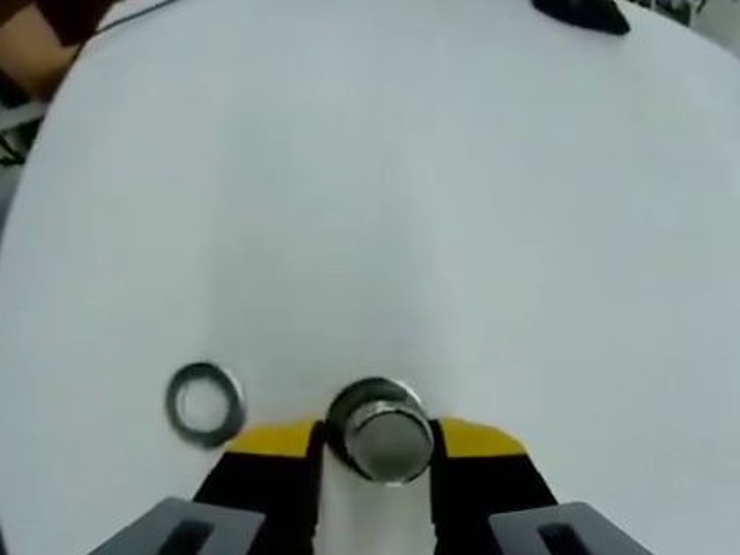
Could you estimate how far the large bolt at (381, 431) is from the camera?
Estimated at 7.9cm.
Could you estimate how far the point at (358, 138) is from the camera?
Estimated at 17.9cm.
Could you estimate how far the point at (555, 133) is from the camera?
Estimated at 18.8cm.
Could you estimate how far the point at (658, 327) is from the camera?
Estimated at 15.1cm.
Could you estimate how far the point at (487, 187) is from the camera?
Estimated at 17.2cm.
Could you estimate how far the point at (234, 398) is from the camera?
Estimated at 13.5cm.
